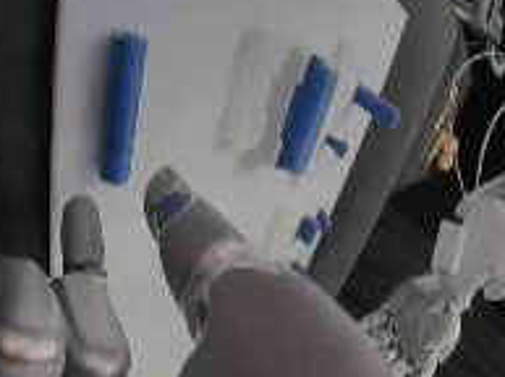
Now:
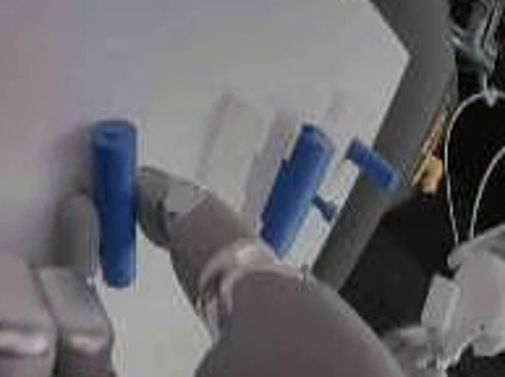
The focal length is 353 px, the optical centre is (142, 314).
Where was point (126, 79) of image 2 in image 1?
[181, 8]
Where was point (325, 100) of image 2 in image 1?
[331, 42]
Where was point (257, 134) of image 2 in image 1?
[275, 67]
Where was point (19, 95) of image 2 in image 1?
[112, 7]
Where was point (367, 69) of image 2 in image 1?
[367, 21]
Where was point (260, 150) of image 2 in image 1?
[278, 73]
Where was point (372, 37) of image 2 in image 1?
out of view
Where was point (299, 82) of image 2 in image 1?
[307, 26]
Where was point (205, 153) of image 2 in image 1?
[235, 75]
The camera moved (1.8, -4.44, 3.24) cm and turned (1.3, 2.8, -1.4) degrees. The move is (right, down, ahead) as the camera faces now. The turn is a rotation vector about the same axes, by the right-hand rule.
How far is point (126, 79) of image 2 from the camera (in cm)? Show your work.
In image 1: (181, 8)
Lens distortion: too large to triangulate
Depth by eye ≈ 10.3 cm
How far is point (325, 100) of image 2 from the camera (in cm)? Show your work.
In image 1: (331, 42)
Lens distortion: too large to triangulate
Depth by eye ≈ 18.9 cm
